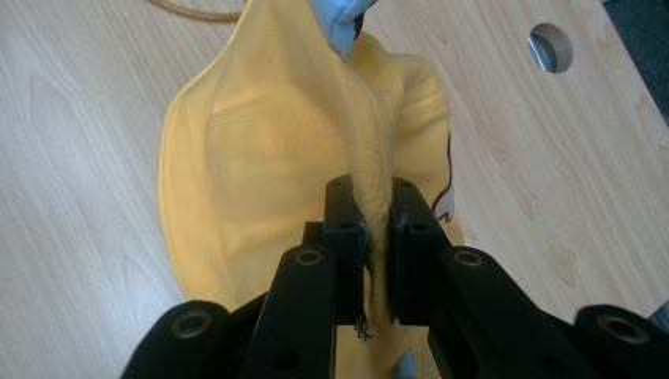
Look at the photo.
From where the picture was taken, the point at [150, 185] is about 221 mm away.
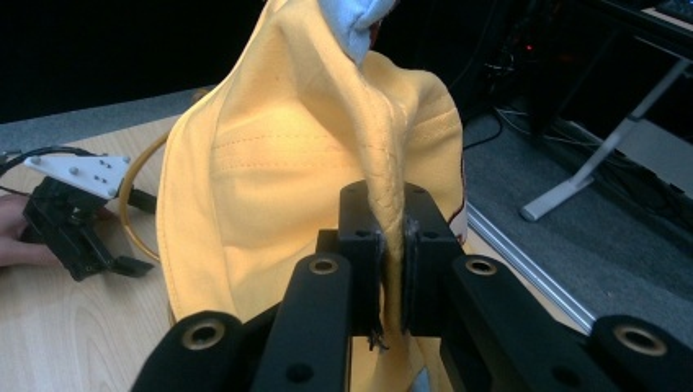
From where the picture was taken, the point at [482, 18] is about 1250 mm away.
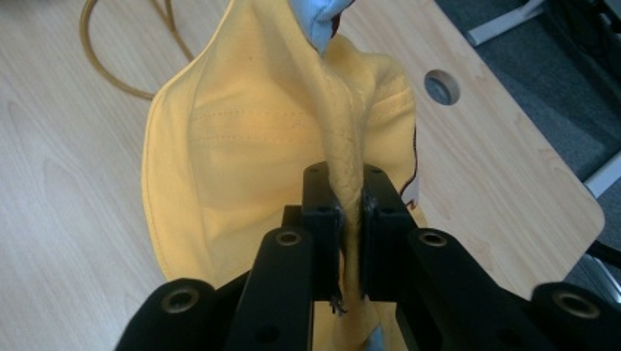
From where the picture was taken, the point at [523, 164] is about 381 mm away.
